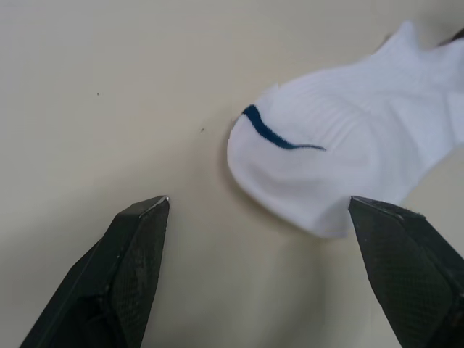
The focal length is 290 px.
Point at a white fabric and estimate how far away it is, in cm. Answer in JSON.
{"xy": [386, 116], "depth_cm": 16.0}
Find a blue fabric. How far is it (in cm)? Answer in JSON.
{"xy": [251, 112], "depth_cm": 11.9}
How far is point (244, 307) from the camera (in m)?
0.104
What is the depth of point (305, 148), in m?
0.114
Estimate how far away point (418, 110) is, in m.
0.176
